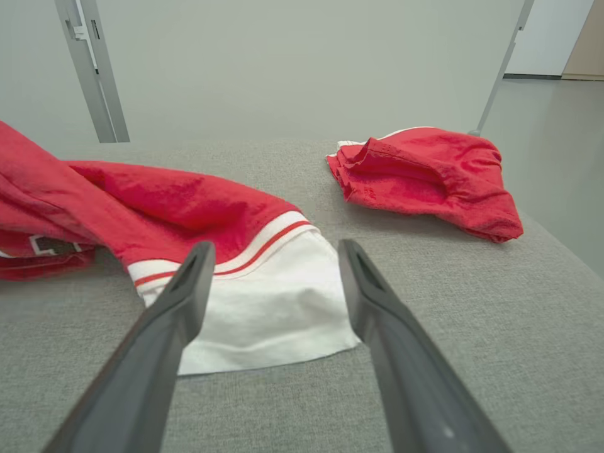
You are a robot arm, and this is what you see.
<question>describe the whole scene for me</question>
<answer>A red cloth item with a white section and a red stripe stretches in from the left, and a bunched-up red piece sits at the back right. Two dark, blurred gripper fingers come up from the bottom edge. A plain pale panel with metal strips stands behind the work surface.</answer>
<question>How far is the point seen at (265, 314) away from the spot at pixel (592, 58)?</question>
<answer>385.0 cm</answer>
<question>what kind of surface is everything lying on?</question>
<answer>It's a flat grey surface with a fabric-like texture.</answer>
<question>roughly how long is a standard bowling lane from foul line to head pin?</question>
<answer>It's 60 feet, or about 18.3 metres.</answer>
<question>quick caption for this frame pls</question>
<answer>Two dark gripper fingers reach toward red and white cloth, with another crumpled red piece further back.</answer>
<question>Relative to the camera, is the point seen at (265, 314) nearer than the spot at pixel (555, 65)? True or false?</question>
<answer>True</answer>
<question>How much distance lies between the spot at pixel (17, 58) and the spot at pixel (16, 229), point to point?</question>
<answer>68.4 cm</answer>
